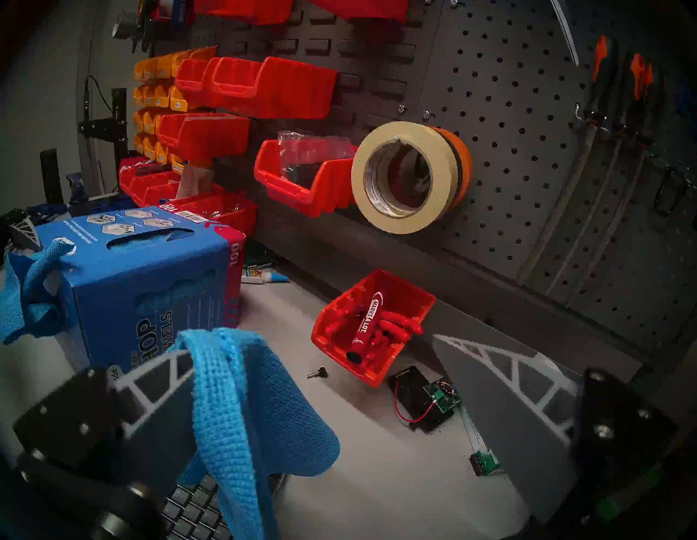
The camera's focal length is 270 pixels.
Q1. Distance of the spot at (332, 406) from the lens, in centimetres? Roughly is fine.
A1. 38 cm

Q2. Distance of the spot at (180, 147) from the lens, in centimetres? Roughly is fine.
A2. 43 cm

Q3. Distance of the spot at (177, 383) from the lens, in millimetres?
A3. 63 mm

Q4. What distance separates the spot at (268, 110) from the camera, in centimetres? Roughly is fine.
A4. 32 cm

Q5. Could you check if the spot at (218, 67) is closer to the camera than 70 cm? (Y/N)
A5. Y

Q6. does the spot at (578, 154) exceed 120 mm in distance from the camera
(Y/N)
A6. Y

